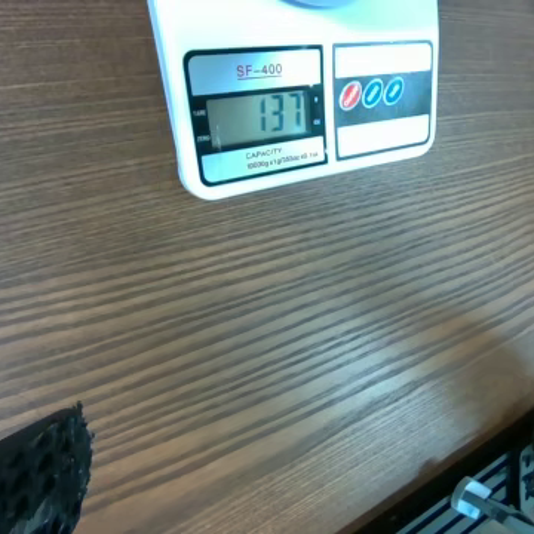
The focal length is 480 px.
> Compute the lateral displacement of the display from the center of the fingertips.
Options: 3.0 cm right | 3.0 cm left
3.0 cm left
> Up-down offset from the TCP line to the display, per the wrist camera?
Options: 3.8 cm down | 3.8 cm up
3.8 cm up
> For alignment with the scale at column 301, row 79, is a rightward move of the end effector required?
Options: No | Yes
No
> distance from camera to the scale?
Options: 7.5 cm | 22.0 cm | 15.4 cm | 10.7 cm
22.0 cm
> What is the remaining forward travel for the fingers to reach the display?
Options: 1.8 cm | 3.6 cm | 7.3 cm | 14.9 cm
14.9 cm
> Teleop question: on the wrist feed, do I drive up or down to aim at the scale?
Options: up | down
up
